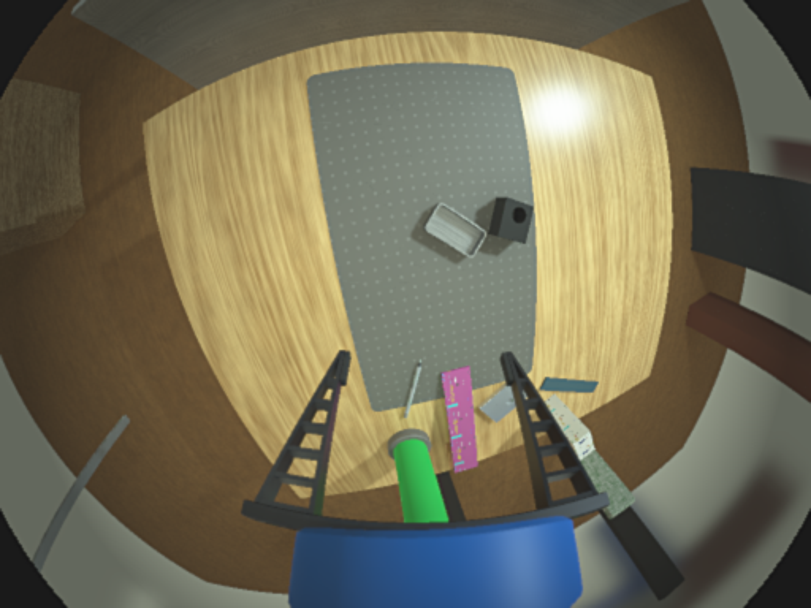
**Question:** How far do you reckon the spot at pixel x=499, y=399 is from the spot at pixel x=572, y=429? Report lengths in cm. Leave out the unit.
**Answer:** 17

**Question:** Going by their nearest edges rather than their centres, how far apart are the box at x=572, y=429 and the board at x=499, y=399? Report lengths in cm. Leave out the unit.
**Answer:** 7

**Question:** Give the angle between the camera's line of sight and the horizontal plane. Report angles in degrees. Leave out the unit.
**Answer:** 69

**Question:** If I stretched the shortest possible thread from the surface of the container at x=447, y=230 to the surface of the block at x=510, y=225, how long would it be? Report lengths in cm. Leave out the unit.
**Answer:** 1

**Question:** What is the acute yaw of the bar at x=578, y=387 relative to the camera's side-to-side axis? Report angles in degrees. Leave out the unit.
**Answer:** 16

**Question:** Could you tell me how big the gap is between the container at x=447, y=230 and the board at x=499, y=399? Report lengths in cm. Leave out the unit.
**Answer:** 27

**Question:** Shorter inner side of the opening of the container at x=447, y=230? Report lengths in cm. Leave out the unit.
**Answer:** 4

